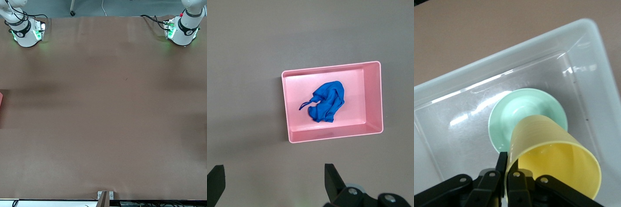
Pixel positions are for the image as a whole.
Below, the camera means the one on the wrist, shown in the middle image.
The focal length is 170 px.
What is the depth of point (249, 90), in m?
0.654
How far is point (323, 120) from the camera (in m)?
0.677
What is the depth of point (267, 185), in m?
0.711
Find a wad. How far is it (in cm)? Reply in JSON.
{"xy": [326, 102], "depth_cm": 64.2}
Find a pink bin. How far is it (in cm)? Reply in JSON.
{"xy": [334, 67], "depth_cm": 59.6}
